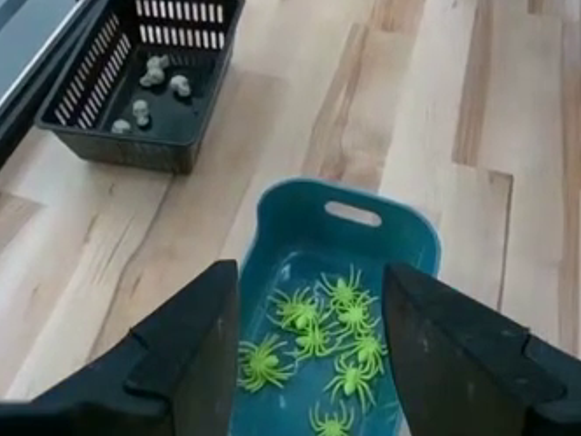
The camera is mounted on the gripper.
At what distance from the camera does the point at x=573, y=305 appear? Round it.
About 35 cm.
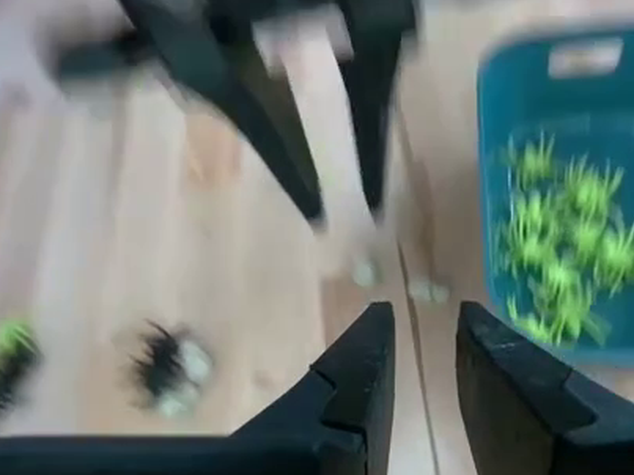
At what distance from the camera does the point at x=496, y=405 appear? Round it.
About 8 cm.
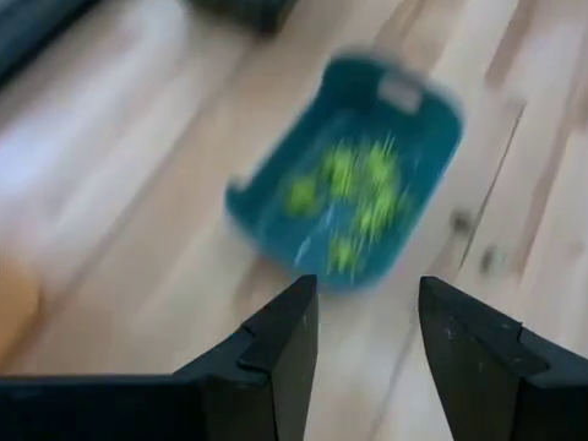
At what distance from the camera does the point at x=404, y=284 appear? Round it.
About 27 cm.
